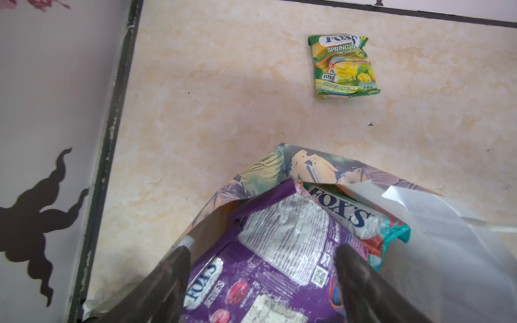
To narrow the gap between the teal packet at x=391, y=231 and the purple packet at x=265, y=265 by nudging only the purple packet at x=265, y=265, which side of the purple packet at x=265, y=265 do you touch, right or left, in the camera's view? left
Suppose the image were accidentally flipped horizontally. Would the teal packet at x=391, y=231 then show up to the left or right of the purple packet at x=265, y=265? left
